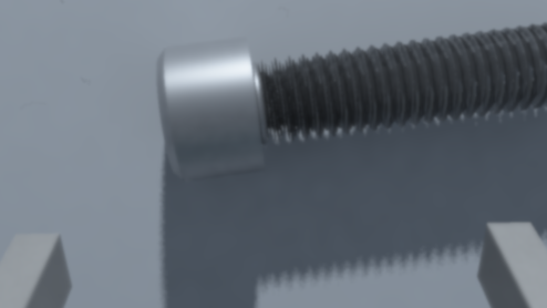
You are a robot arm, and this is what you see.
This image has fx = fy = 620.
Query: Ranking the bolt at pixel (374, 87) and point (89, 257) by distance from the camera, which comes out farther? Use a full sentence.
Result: Of the bolt at pixel (374, 87) and point (89, 257), the camera is farther from point (89, 257).
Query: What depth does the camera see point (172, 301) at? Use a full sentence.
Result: The distance from the camera to point (172, 301) is 16.0 centimeters.
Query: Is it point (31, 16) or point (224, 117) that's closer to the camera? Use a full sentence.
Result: Measured from the camera, the closer of point (31, 16) and point (224, 117) is point (224, 117).
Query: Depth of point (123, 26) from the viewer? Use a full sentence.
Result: The camera sees point (123, 26) at a depth of 15.3 centimeters.
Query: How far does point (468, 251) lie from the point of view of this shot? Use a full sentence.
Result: From the viewpoint of this photo, point (468, 251) is 16.2 centimeters away.
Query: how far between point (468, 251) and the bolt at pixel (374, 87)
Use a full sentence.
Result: A straight line from point (468, 251) to the bolt at pixel (374, 87) would be 5.6 centimeters long.
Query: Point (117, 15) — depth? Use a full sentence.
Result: The image puts point (117, 15) at a depth of 15.3 centimeters.
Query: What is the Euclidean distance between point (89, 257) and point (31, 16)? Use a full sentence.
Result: The Euclidean distance from point (89, 257) to point (31, 16) measures 6.2 centimeters.
